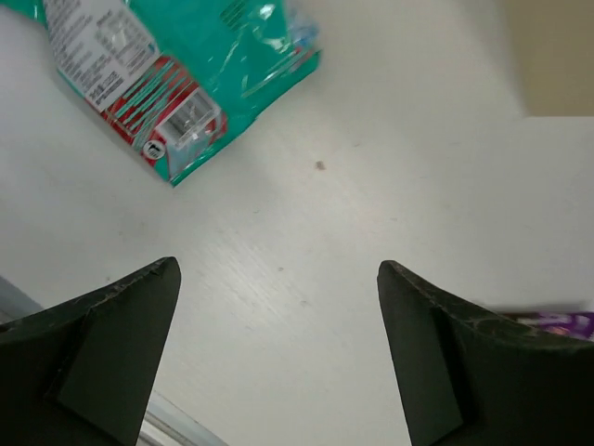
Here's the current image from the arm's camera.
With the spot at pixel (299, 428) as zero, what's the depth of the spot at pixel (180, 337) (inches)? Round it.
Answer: -2 inches
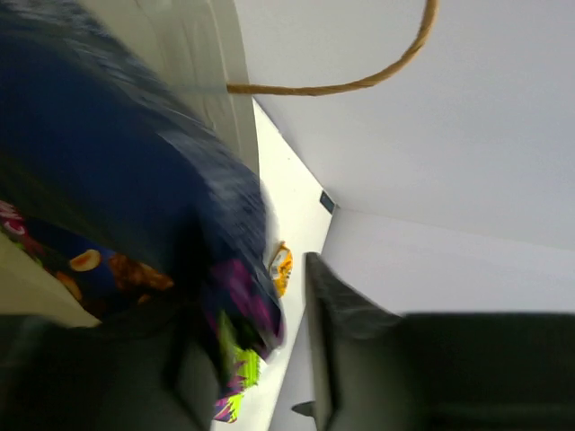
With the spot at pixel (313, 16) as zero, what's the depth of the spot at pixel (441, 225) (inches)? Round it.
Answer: 20 inches
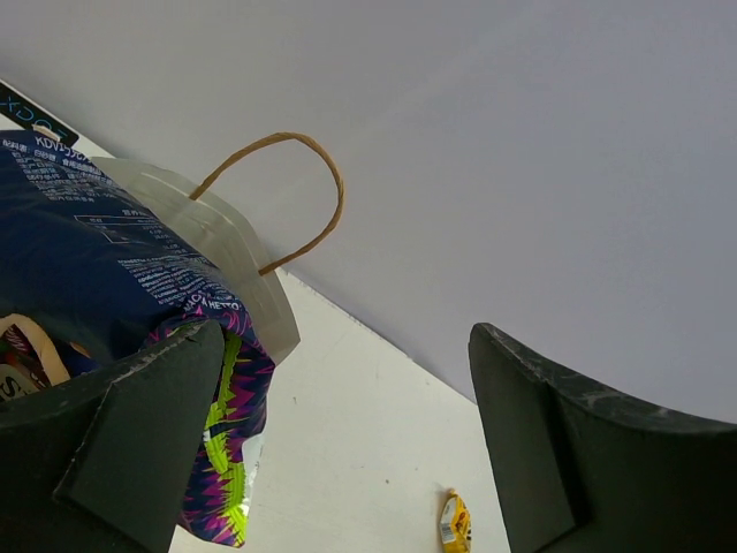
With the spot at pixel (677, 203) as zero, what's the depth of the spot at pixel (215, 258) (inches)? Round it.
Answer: -5 inches
